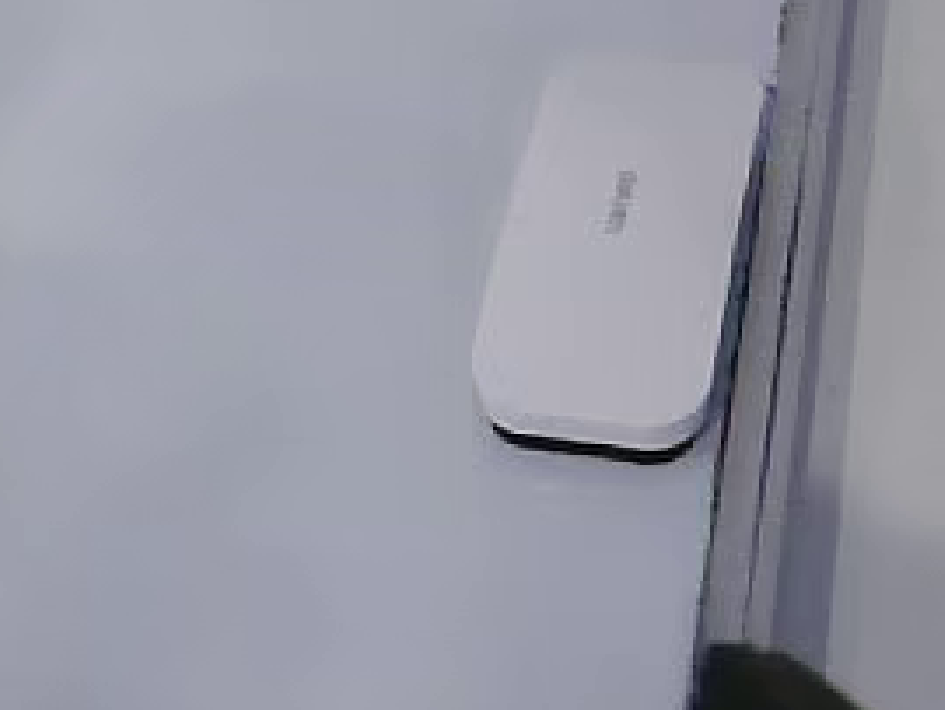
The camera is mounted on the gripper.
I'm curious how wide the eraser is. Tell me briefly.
Best guess: 63 mm.
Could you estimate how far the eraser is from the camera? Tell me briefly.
Its depth is about 450 mm.
